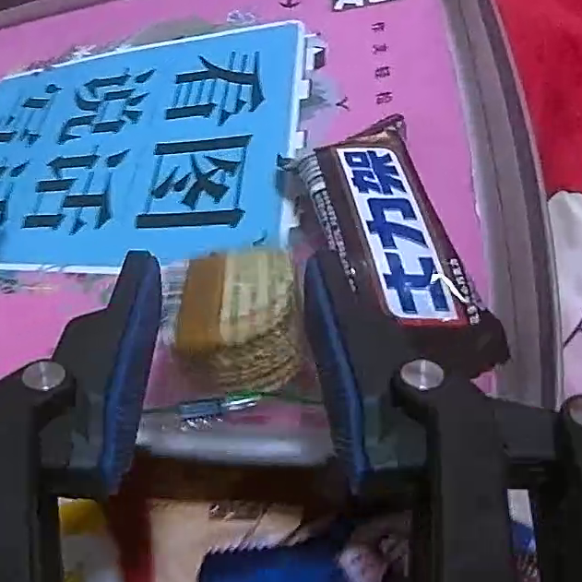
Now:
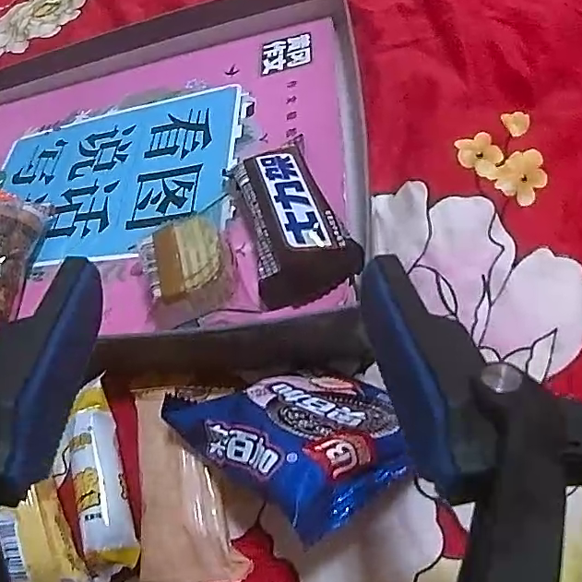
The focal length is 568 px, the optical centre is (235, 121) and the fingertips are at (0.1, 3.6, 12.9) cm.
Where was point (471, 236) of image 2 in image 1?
out of view
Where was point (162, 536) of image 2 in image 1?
out of view
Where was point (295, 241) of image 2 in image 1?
[401, 307]
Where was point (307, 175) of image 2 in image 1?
[418, 189]
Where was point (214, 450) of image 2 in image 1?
out of view
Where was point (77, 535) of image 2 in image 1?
out of view
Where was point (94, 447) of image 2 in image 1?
out of view
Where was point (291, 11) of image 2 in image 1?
out of view
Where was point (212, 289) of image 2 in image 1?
[266, 349]
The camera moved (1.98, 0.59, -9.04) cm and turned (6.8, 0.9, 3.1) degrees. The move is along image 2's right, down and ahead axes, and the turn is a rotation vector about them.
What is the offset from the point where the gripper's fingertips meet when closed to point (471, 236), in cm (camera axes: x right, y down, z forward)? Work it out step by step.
Same point in image 1: out of view, so can't triangulate
Depth by eye: about 20.2 cm
Right of the camera: about 9.1 cm
Down from the camera: about 4.4 cm
From the fingertips = (right, down, depth) - fingertips = (9.1, 4.4, 20.2) - (0.1, 3.6, 12.9) = (9.0, 0.8, 7.3) cm
Between the fingers? no
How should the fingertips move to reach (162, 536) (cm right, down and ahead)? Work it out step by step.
Same point in image 1: out of view, so can't triangulate
Depth by eye: about 14.3 cm
Right of the camera: about -2.3 cm
Down from the camera: about 13.1 cm
From the fingertips = (right, down, depth) - fingertips = (-2.3, 13.1, 14.3) - (0.1, 3.6, 12.9) = (-2.4, 9.5, 1.4) cm
Between the fingers? no
